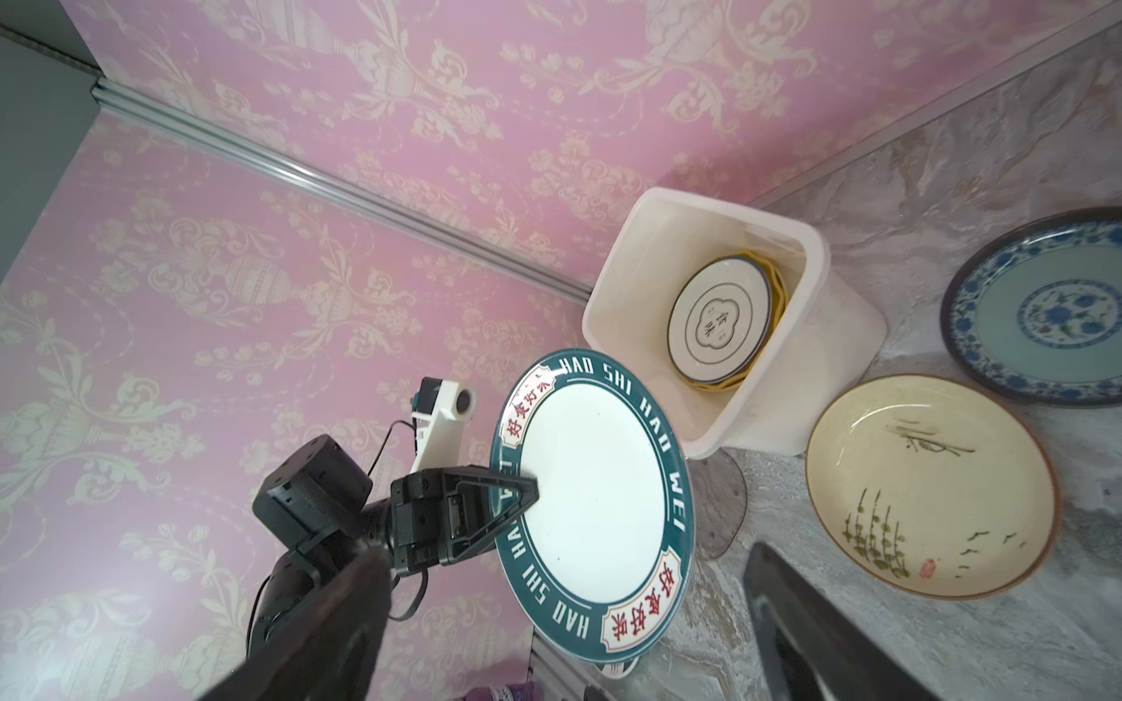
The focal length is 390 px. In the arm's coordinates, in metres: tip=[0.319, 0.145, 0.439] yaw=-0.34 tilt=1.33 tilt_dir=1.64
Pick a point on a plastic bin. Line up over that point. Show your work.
Plastic bin: pixel (850, 339)
Spot straight below the gripper: (1065, 617)
Offset right in the picture ≈ -0.021 m
Offset up in the picture ≈ 0.216 m
Picture right, in the arm's axes = (cos(yaw), sin(yaw)) = (cos(-0.34), sin(-0.34)) = (0.943, -0.333)
Picture up, in the arm's axes = (-sin(yaw), cos(yaw)) = (0.333, 0.943)
Move = offset right × picture right + offset up × picture up = -0.021 × (0.943, -0.333) + 0.216 × (0.333, 0.943) = (0.052, 0.211) m
Goal = tip + move = (0.319, 0.145) + (0.052, 0.211) = (0.371, 0.356) m
Distance to move = √(0.052² + 0.211²) = 0.217 m
Lined up already (within 0.02 m)? 0.217 ≥ 0.02, so no
